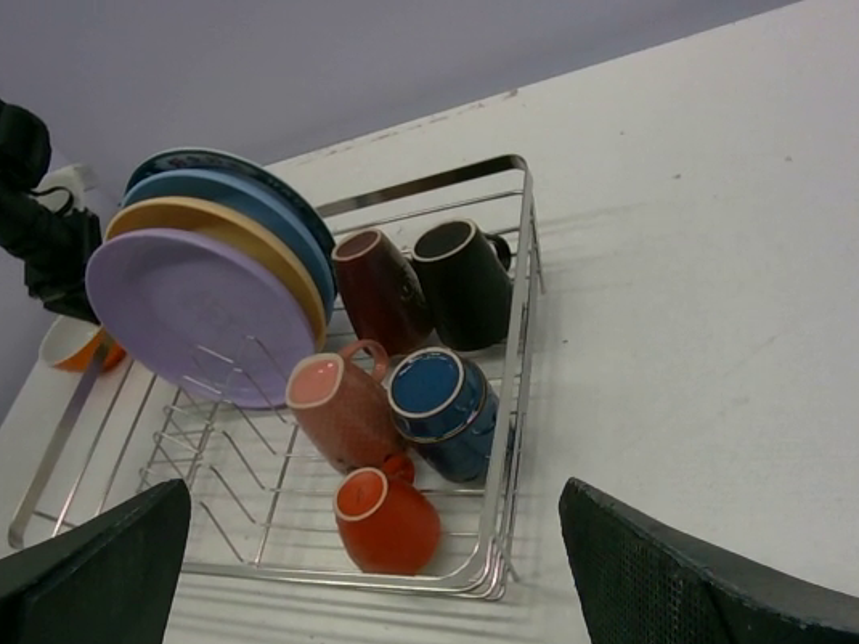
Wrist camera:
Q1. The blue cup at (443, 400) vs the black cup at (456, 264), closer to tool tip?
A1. The blue cup is the closer one.

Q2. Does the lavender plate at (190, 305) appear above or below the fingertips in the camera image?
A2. The lavender plate at (190, 305) appears above the fingertips in the camera image.

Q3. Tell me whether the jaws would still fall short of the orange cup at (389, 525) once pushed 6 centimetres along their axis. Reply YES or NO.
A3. YES.

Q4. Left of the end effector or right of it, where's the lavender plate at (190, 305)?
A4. It's left for the lavender plate at (190, 305).

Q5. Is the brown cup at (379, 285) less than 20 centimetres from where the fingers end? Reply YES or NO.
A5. NO.

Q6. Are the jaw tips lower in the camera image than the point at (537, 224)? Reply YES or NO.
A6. YES.

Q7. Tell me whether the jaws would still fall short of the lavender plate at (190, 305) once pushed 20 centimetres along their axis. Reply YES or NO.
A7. YES.

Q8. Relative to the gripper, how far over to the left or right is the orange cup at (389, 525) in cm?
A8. About 0.9 centimetres right.

